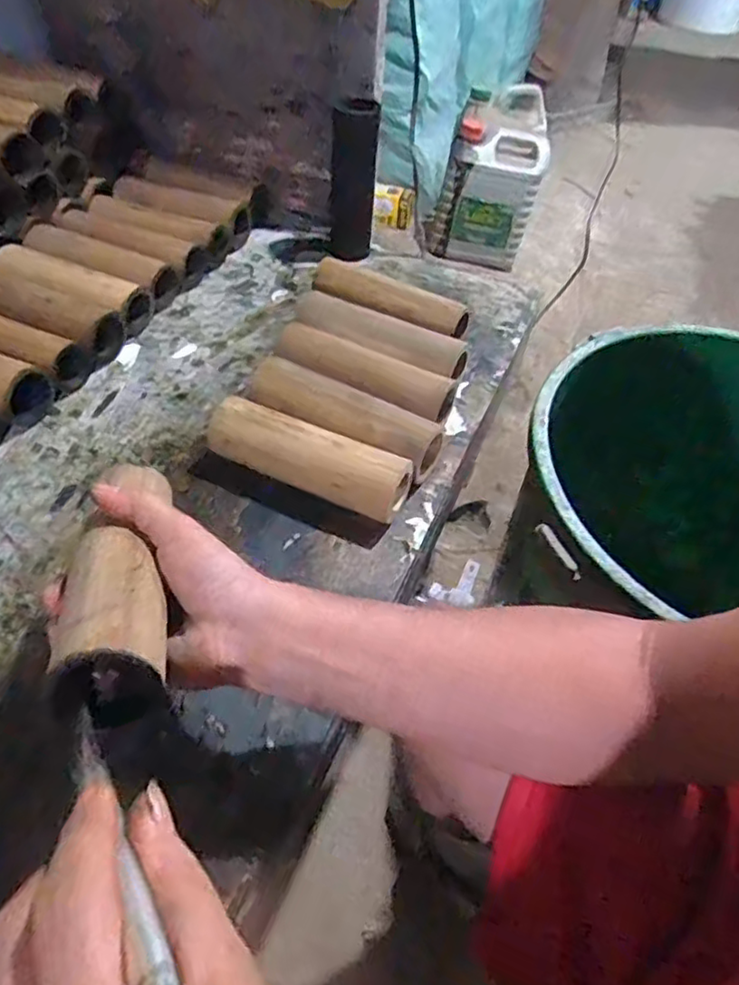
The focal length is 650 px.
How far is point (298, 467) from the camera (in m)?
0.537
